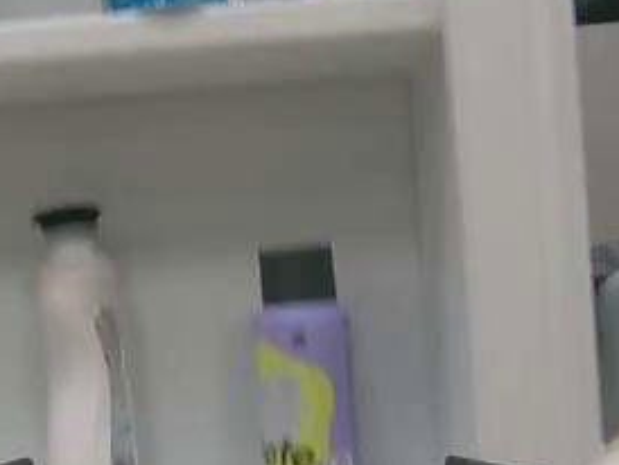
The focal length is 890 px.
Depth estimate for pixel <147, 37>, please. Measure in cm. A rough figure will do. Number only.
38
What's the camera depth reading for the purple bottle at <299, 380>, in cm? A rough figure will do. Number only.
41
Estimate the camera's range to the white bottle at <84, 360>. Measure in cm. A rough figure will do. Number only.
41
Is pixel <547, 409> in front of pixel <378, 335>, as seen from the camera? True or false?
true
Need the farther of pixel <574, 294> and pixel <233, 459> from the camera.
pixel <233, 459>
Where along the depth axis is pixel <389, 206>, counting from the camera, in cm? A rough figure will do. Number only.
48
